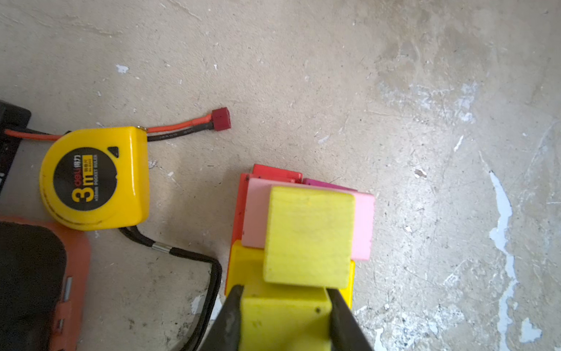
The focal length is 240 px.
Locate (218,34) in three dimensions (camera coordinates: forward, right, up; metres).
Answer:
(0.174, -0.045, 0.096)

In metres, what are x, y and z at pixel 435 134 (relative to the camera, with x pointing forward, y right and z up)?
(0.175, 0.113, 0.028)

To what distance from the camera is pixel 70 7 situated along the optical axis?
0.174 meters

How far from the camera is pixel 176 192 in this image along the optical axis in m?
0.172

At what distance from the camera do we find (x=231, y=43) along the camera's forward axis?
174 mm

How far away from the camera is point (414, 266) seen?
0.174 meters

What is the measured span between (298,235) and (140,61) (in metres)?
0.170

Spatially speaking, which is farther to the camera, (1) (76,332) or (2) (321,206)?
(1) (76,332)

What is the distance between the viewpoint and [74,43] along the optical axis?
0.174 meters

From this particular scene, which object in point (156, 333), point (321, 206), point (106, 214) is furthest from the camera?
point (156, 333)

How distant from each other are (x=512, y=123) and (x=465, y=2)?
9.2 centimetres

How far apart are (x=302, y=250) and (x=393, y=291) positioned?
12.7 centimetres

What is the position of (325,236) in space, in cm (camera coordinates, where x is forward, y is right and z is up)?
(8.3, 1.5, -1.9)

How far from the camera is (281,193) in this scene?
3.28 inches

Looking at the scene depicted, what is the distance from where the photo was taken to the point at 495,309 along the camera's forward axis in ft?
0.573

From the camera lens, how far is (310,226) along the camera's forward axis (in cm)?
8.3

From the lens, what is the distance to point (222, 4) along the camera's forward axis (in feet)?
0.573

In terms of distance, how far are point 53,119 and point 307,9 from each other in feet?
0.642

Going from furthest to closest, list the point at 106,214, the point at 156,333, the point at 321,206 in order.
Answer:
the point at 156,333 → the point at 106,214 → the point at 321,206

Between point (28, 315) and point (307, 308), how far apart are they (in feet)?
0.463

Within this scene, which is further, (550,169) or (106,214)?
(550,169)

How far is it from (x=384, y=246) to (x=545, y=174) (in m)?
0.131
